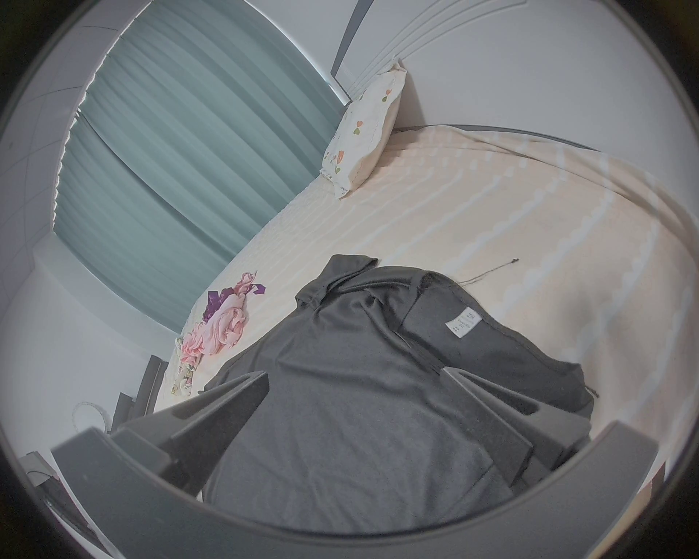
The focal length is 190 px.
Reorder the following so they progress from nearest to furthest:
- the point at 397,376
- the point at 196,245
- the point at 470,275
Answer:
the point at 397,376, the point at 470,275, the point at 196,245

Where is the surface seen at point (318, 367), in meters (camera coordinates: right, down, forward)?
(-0.040, 0.114, 0.233)

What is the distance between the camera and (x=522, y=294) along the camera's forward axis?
0.459 ft

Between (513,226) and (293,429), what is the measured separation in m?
0.374

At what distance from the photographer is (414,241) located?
0.270m

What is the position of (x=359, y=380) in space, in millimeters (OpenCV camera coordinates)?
(11, 107, 188)

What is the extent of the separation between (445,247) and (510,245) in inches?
3.20

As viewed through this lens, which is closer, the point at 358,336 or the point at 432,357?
the point at 432,357

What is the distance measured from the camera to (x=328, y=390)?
0.204 metres

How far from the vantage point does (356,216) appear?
1.389ft

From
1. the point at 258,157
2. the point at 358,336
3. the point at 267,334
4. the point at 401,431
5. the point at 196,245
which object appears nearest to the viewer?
the point at 401,431

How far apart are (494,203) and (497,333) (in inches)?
7.54

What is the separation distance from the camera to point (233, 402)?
6.0cm

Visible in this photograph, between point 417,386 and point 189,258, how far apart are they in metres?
2.098

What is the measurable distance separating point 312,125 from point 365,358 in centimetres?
157.4

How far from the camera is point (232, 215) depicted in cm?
139.1

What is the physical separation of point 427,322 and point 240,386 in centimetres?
16.8

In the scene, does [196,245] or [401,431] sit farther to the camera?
[196,245]

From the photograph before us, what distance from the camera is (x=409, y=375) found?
16.0cm

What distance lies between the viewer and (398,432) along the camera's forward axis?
0.443ft

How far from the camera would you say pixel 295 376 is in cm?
24.7

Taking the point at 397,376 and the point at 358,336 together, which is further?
the point at 358,336

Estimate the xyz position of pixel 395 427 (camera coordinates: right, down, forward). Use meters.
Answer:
(0.041, 0.131, 0.140)
